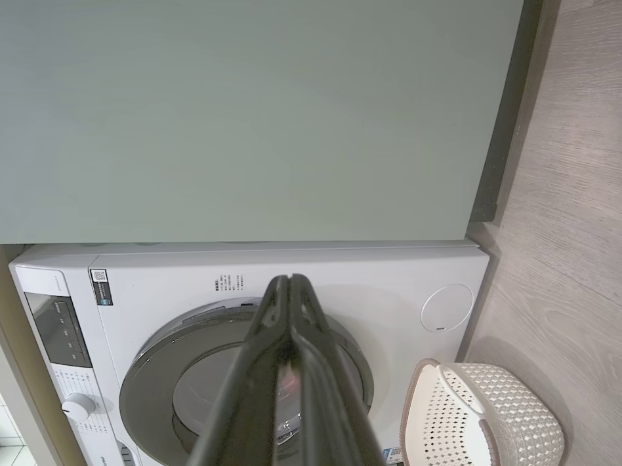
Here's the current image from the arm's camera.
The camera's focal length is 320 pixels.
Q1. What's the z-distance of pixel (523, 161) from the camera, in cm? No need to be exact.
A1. 63

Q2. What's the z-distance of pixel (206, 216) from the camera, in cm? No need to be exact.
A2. 52

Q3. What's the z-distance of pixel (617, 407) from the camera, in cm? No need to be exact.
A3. 43

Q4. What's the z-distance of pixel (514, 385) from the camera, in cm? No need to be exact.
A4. 56

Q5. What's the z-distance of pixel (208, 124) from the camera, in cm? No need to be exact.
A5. 48

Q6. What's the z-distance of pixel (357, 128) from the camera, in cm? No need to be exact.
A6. 53

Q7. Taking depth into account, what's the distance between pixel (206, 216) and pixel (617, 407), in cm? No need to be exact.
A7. 66

